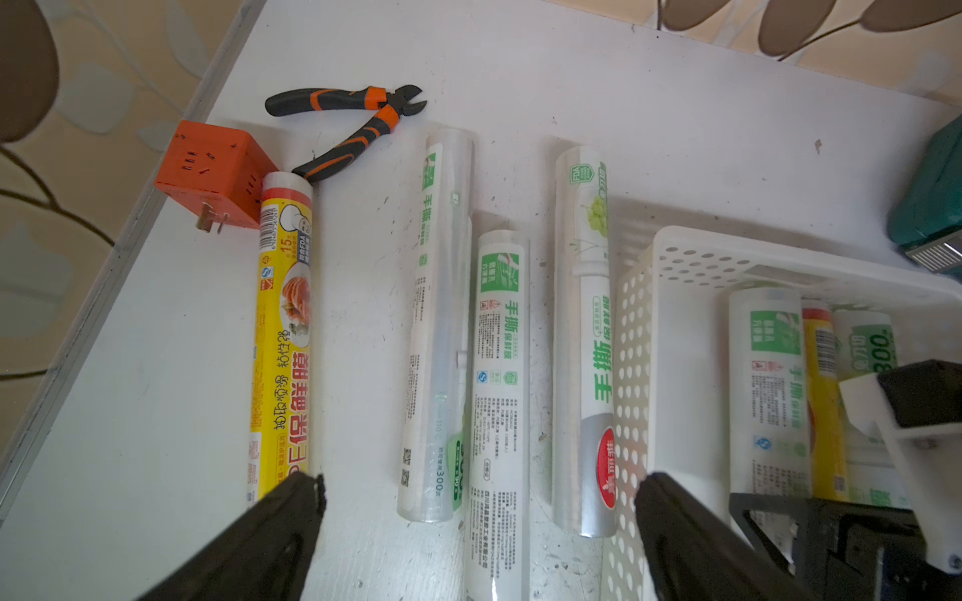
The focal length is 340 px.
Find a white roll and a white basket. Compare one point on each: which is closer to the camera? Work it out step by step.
White roll: pixel (432, 447), depth ~ 24.1 cm
White basket: pixel (673, 307), depth ~ 32.8 cm
Compare the depths: 24.1 < 32.8
Closer to the camera: white roll
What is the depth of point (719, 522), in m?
0.074
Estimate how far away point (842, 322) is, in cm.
30.1
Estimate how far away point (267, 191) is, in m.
0.290
